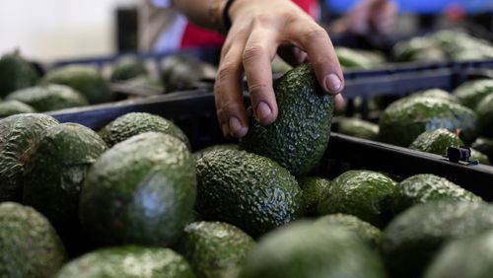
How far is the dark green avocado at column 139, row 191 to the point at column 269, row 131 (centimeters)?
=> 20.1
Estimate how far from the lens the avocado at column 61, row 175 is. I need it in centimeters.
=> 67.6
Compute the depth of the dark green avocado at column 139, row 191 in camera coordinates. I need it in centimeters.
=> 61.6
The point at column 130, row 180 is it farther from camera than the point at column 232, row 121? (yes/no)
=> No
